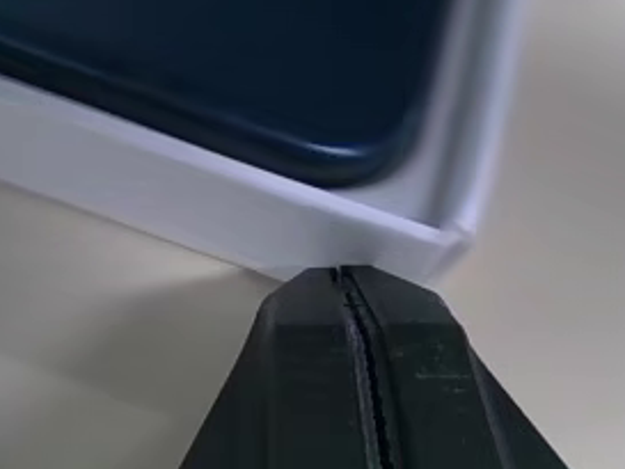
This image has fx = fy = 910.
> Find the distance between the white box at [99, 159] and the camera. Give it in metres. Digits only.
0.094
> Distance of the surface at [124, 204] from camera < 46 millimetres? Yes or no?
No
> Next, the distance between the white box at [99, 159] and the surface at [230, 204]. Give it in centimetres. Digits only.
1.5
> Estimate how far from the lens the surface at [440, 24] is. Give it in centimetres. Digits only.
11.2
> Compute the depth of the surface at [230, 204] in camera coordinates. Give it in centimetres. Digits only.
9.5
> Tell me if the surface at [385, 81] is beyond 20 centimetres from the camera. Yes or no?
No
